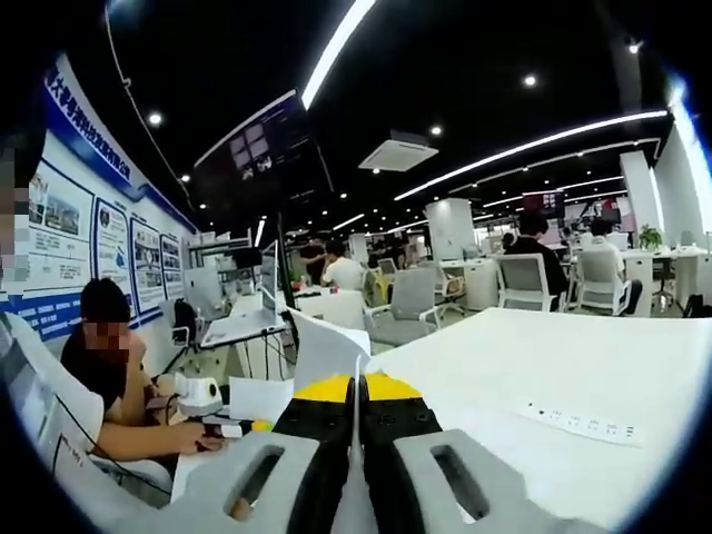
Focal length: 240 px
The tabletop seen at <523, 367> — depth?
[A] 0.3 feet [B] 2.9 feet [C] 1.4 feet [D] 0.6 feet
[C] 1.4 feet
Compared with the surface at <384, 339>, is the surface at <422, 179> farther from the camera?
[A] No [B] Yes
[B] Yes
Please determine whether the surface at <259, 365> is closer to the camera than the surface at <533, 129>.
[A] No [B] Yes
[B] Yes
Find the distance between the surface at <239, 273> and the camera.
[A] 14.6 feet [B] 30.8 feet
[A] 14.6 feet
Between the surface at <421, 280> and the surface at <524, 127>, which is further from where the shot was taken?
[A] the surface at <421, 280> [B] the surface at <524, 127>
[B] the surface at <524, 127>
